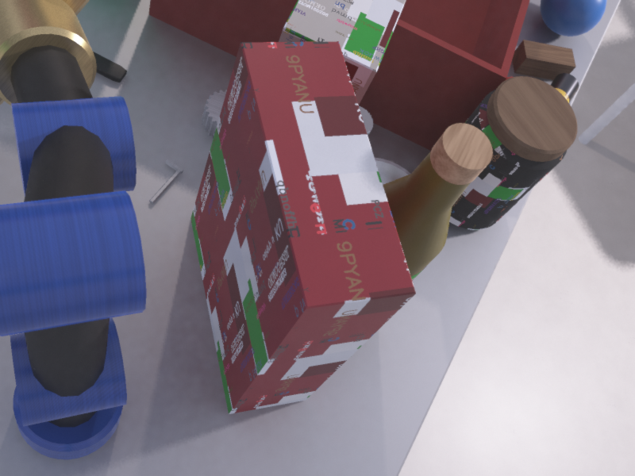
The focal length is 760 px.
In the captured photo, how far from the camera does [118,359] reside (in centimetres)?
42.8

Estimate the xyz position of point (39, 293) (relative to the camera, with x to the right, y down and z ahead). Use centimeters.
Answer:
(-10.6, 2.1, 29.0)

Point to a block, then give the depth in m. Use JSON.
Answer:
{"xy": [542, 59], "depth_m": 0.770}

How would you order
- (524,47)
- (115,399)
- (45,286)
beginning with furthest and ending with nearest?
(524,47) → (115,399) → (45,286)

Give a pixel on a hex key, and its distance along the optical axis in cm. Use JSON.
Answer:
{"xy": [167, 182], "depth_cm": 61.6}

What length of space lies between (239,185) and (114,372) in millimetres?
130

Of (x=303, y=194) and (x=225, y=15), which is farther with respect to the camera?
(x=225, y=15)

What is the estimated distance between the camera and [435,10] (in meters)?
0.790

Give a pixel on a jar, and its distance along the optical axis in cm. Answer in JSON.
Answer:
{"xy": [520, 147], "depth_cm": 57.2}

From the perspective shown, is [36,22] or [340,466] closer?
[36,22]

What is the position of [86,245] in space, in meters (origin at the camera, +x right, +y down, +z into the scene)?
(-0.089, 0.003, 0.295)

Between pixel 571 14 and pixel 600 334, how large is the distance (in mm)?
1126

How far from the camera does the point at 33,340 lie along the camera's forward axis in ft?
1.165

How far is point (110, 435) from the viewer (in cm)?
51.0

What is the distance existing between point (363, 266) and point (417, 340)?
0.253 metres

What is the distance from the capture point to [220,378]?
1.842 ft

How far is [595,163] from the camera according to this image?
77.66 inches

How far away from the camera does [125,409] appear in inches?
21.00

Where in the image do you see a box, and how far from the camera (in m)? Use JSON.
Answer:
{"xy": [293, 226], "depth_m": 0.382}

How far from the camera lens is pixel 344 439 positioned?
0.567 meters

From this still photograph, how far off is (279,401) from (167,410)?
8.0 cm
